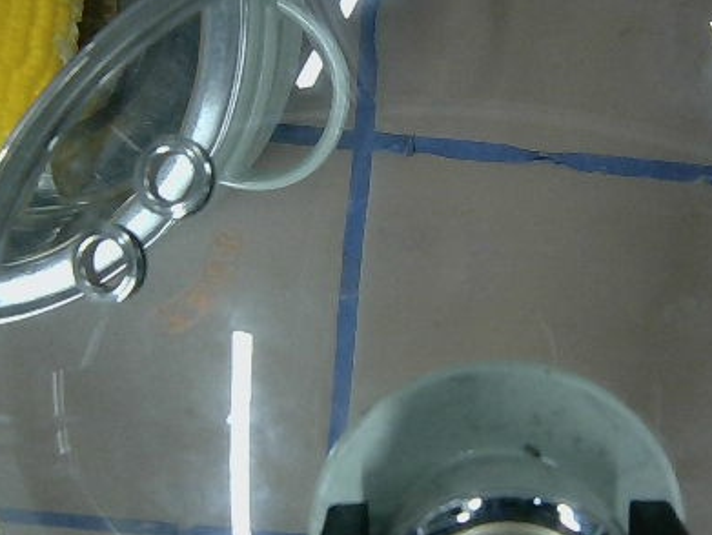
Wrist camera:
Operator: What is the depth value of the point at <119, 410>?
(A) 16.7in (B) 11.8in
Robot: A
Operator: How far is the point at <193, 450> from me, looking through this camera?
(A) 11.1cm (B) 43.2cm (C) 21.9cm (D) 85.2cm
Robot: B
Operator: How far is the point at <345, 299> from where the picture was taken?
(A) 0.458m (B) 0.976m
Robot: A
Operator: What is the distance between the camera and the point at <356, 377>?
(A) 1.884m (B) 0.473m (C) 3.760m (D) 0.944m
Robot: B
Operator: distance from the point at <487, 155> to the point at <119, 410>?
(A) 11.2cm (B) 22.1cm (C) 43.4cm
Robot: B
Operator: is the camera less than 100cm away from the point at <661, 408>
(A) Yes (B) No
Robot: A
